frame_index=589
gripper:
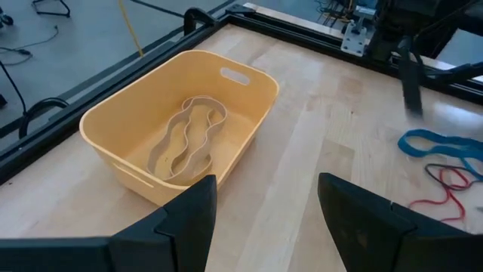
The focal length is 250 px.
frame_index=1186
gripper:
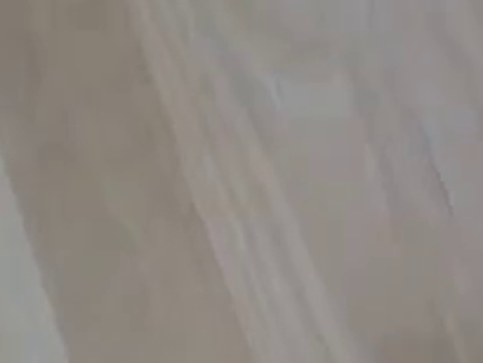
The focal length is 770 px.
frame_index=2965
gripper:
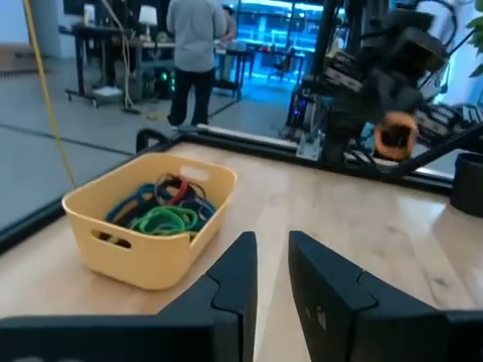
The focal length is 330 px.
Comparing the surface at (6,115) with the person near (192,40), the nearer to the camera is the person near (192,40).
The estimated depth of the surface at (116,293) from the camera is 33 cm.
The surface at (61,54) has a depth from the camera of 509 cm.
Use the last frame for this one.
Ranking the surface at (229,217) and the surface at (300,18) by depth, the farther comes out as the surface at (300,18).
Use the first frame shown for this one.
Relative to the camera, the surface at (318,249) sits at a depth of 25 cm.
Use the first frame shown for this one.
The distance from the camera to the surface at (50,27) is 208 cm.
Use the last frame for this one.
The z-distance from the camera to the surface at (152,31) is 437 cm.
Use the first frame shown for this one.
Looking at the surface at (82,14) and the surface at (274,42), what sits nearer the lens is the surface at (274,42).
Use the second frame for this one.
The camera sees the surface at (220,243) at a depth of 19 cm.
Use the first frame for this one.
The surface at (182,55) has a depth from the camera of 33 cm.
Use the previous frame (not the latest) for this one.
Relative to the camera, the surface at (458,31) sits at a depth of 17 cm.
